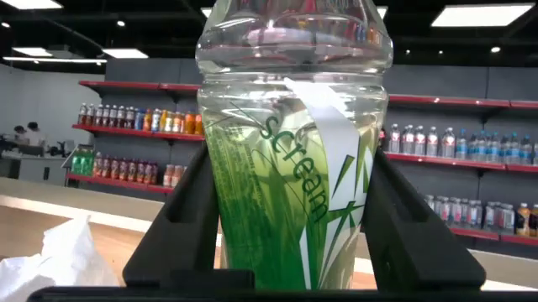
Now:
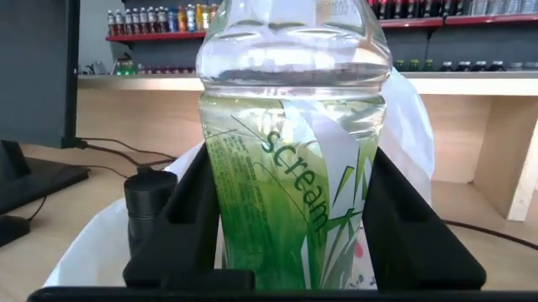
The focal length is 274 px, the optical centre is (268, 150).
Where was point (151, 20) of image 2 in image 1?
[119, 117]
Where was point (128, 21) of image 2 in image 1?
[98, 114]
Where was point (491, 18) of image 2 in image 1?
[403, 157]
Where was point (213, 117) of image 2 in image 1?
moved
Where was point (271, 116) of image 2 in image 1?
moved
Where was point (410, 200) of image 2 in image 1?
on the gripper
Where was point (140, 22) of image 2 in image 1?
[109, 116]
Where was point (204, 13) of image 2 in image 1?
[168, 118]
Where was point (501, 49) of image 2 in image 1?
[417, 182]
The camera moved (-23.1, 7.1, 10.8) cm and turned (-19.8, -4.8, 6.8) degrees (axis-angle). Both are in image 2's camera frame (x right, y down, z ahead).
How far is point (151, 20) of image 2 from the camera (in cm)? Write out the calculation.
Match in image 1: (119, 117)
Lens distortion: small
With the camera's turn undone = (119, 117) rotated by (19.8, 4.8, -6.8) degrees = (126, 35)
Shift in x = 126 − 151 = -25 px
Pixels from centre = 126 − 268 = -142 px
Depth = (focal length × move right − pixels from centre × move ahead) ÷ shift = (274 × (-23.1) − (-142) × 10.8) ÷ (-25) = (-6329.4 − (-1533.6)) ÷ (-25) = -4795.8 ÷ (-25) = 191.8 cm
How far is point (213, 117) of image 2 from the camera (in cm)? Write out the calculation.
Match in image 1: it moved, so can't triangulate
Estimated depth ≈ 8.4 cm
